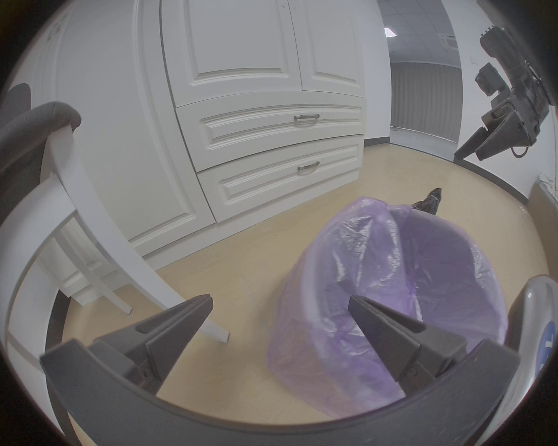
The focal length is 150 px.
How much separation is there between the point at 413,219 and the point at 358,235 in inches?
3.65

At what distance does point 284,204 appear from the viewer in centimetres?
61.9

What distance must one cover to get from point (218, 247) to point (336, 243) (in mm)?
466

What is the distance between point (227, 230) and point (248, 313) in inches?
12.19

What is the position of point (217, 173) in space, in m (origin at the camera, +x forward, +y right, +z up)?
(0.418, -0.181, 0.148)

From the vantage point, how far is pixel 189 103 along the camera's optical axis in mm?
284

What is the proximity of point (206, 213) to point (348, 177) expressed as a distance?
70.9cm

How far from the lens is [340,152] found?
62.8cm

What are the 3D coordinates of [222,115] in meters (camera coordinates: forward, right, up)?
(0.339, -0.153, 0.293)

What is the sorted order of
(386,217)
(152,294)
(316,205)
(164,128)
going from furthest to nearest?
1. (316,205)
2. (164,128)
3. (386,217)
4. (152,294)

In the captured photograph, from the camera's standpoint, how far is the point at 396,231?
6.72 inches

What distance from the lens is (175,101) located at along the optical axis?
26.3 centimetres

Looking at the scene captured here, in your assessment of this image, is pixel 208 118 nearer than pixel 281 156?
Yes

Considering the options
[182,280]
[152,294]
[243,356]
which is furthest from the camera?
[182,280]

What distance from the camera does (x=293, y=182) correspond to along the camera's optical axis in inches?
22.77

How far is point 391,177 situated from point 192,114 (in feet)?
3.512

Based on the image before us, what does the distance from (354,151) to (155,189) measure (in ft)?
2.758

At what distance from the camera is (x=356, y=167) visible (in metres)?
0.736

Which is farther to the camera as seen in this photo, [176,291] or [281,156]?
[281,156]

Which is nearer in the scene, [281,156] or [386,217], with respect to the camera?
[386,217]

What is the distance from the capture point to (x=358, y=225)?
16.2 cm

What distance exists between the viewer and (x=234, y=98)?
1.073 feet

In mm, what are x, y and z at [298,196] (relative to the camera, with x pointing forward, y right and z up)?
(634, 82, 114)
